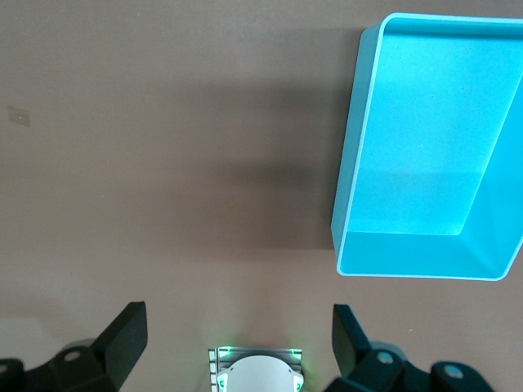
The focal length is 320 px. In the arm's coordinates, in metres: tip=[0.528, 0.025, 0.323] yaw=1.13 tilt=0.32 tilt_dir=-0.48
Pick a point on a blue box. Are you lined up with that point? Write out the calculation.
Blue box: at (429, 202)
Going straight down, the gripper lands at: (256, 143)
Gap right in the image ≈ 0.275 m
Gap up in the image ≈ -0.099 m
Image right, in the arm's axes = (cos(yaw), sin(yaw)) = (cos(1.13), sin(1.13)) = (0.427, 0.904)
Image up, in the arm's axes = (-sin(yaw), cos(yaw)) = (-0.904, 0.427)
Move = gap right × image right + gap up × image up = 0.275 × (0.427, 0.904) + (-0.099) × (-0.904, 0.427) = (0.207, 0.206) m
New position = tip + move = (0.528, 0.025) + (0.207, 0.206) = (0.735, 0.231) m
Distance to move = √(0.207² + 0.206²) = 0.292 m
Lined up (within 0.02 m)? 0.292 ≥ 0.02, so no
